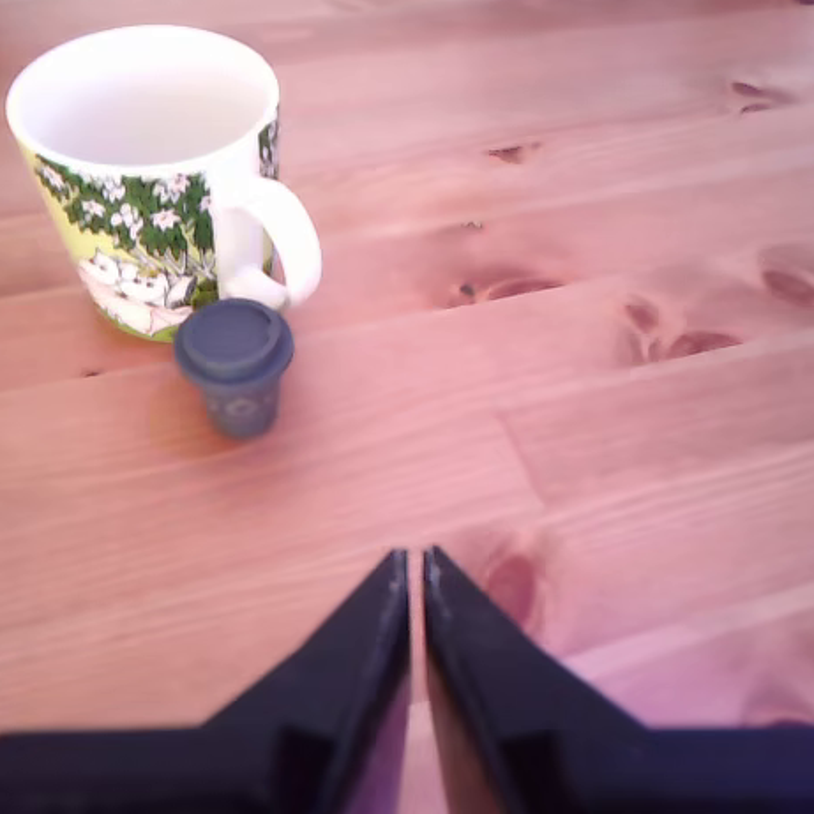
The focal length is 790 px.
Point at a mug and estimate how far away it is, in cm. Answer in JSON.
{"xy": [142, 124], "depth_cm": 29.2}
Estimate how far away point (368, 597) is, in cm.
10.8
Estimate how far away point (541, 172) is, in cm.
36.7
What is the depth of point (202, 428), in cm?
27.0
